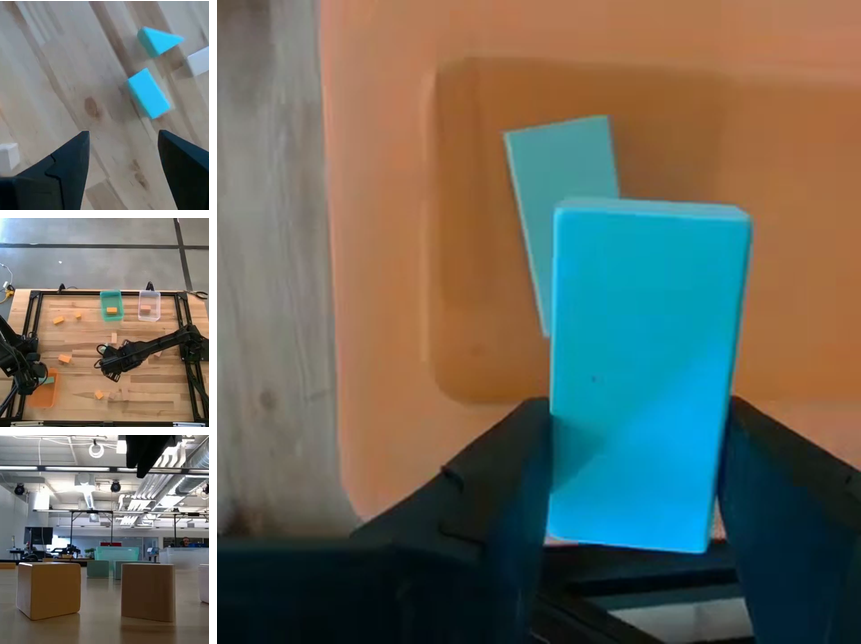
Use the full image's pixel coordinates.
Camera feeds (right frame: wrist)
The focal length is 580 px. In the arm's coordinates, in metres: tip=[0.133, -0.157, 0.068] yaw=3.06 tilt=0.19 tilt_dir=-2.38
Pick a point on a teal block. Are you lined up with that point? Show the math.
Teal block: at (643, 366)
Where the gripper would land: (636, 428)
Error right in the image ≈ -0.002 m
Error up in the image ≈ 0.017 m
Image right, in the arm's axes = (cos(yaw), sin(yaw)) = (cos(3.06), sin(3.06)) = (-0.997, 0.082)
Image up, in the arm's axes = (-sin(yaw), cos(yaw)) = (-0.082, -0.997)
Move = error right · image right + error up · image up = -0.002 · (-0.997, 0.082) + 0.017 · (-0.082, -0.997) = (0.001, -0.017) m
New position = tip + move = (0.133, -0.157) + (0.001, -0.017) = (0.134, -0.174) m
Distance to move = √(0.001² + (-0.017)²) = 0.017 m
Lined up (within 0.02 m)? 0.017 < 0.02, so yes
